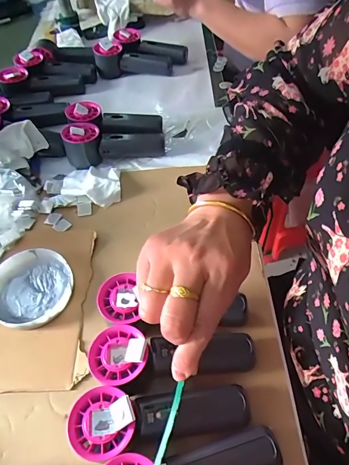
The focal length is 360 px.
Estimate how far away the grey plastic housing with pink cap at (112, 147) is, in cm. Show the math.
Edges: (64, 148), (163, 135)
Real size ≈ 16.1 cm
Size in the image = √((163 - 64)² + (148 - 135)²) = 100 px
Distance from the camera = focal length · real size / size in the image = 360 · 16.1 / 100 = 58.0 cm
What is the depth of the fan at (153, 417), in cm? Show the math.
Edges: (67, 434), (242, 389)
Real size ≈ 16.4 cm
Size in the image = √((242 - 67)² + (434 - 389)²) = 181 px
Distance from the camera = focal length · real size / size in the image = 360 · 16.4 / 181 = 32.6 cm
